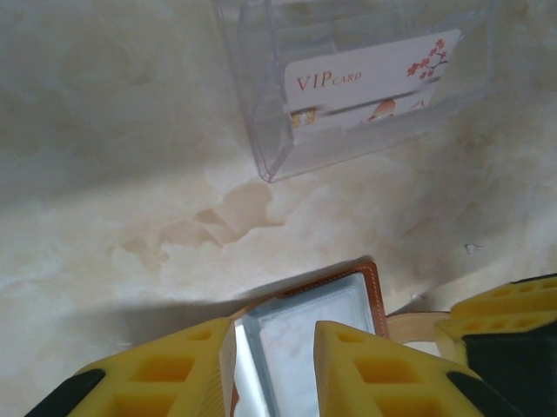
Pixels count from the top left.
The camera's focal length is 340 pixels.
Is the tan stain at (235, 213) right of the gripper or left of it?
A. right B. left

B.

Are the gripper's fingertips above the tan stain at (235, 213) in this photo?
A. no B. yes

A.

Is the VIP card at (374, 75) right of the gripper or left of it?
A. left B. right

B.

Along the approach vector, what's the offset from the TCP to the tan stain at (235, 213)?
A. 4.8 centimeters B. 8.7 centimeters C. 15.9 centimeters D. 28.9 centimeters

B.

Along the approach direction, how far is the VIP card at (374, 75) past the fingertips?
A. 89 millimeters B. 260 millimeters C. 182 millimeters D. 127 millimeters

A.

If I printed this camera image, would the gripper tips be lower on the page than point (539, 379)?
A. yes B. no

B.

